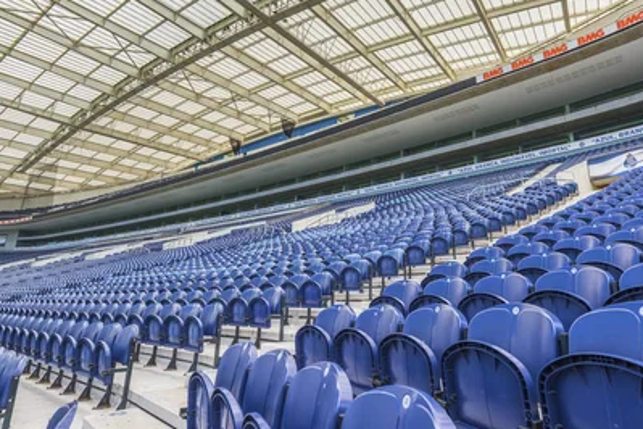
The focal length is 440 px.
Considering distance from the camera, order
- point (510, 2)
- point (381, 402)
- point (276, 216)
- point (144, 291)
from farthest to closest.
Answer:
point (276, 216) → point (510, 2) → point (144, 291) → point (381, 402)

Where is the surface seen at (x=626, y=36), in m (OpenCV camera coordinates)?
(9.42, -5.50, 12.84)

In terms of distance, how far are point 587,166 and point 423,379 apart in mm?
12197

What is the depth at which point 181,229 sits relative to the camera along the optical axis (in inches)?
1045

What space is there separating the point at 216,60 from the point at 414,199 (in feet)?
30.3

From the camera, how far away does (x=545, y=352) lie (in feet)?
5.98

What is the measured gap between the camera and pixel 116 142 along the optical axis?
25789mm

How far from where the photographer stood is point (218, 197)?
104ft

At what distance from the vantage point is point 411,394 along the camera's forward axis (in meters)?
1.14

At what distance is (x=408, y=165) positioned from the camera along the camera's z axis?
23.0 meters

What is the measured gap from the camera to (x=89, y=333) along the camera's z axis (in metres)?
4.64

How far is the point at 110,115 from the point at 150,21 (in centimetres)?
789

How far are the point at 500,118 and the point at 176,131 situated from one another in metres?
16.7

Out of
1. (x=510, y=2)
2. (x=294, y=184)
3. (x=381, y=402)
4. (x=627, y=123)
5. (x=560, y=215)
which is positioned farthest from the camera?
(x=294, y=184)

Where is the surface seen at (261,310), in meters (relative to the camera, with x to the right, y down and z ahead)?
(-0.60, 0.99, 4.60)

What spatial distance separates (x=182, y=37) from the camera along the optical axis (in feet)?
52.3

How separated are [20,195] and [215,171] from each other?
21.0 meters

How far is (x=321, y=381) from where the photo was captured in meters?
1.54

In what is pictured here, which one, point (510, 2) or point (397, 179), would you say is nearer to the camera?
point (510, 2)

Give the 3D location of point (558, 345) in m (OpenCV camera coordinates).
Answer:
(1.01, 0.56, 1.81)

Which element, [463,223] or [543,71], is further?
[543,71]

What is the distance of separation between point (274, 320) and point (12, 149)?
27.1 m

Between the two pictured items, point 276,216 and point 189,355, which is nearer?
point 189,355
